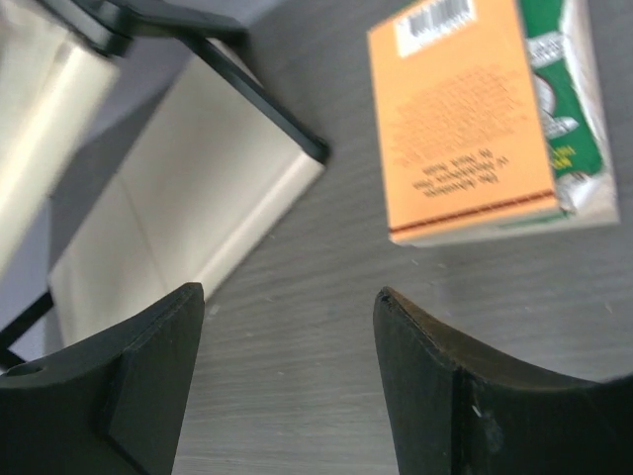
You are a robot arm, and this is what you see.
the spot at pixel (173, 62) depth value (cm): 59
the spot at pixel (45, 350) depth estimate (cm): 68
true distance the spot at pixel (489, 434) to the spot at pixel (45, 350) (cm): 79
